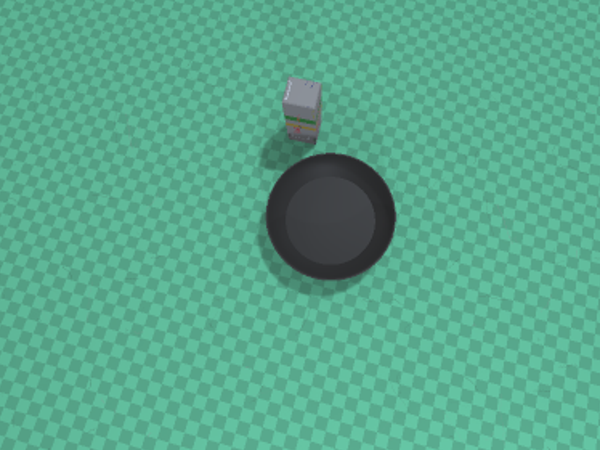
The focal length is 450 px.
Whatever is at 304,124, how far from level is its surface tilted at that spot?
90 deg
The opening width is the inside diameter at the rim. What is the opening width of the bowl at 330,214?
100 mm
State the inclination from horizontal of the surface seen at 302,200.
1 deg
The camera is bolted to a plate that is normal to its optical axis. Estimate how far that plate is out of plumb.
79 deg
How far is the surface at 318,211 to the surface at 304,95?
97 mm
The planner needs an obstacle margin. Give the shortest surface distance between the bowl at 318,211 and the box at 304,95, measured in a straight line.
18 mm
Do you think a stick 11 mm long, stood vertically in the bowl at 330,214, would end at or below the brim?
yes
